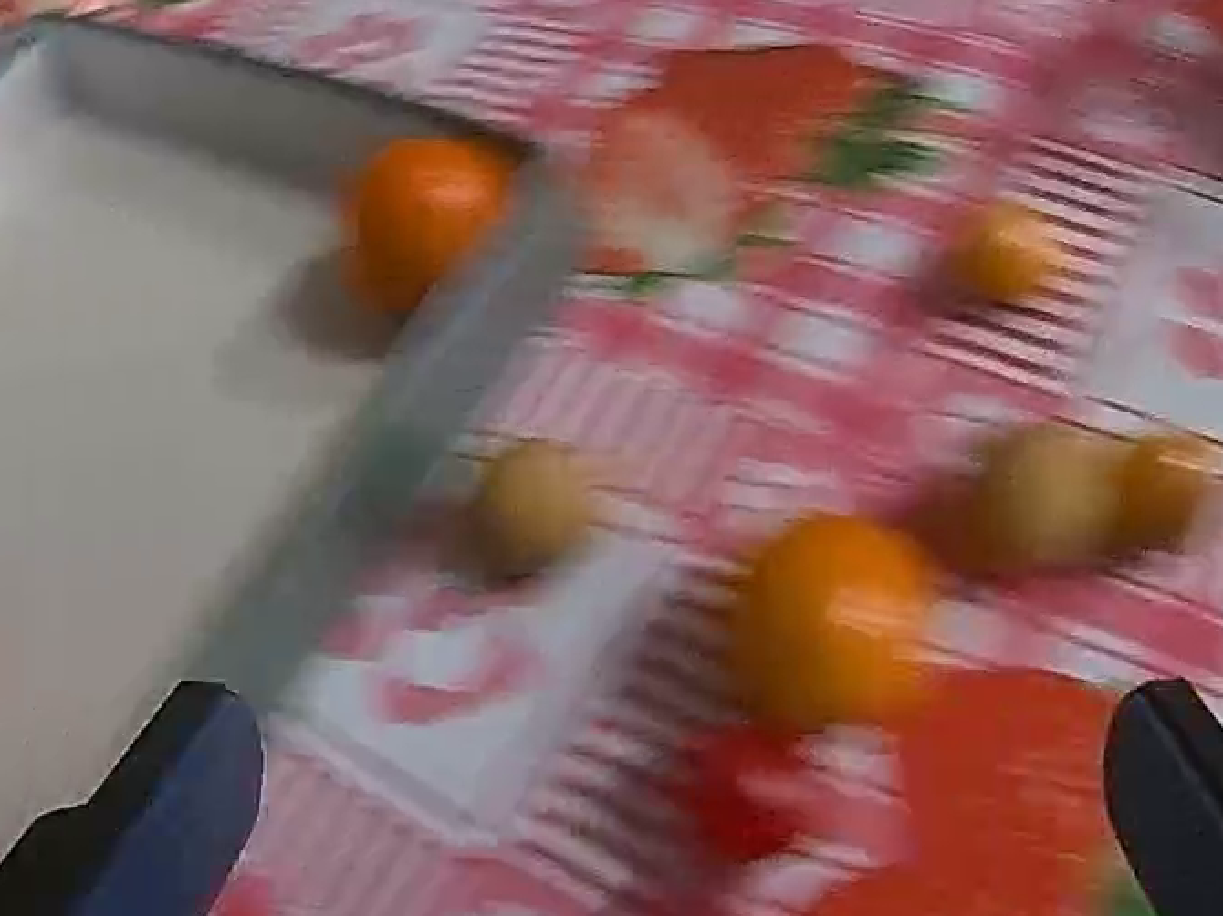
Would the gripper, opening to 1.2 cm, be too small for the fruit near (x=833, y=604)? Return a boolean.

true

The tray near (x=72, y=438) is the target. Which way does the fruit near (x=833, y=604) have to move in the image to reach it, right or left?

left

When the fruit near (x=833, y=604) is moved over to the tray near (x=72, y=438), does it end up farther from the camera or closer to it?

farther

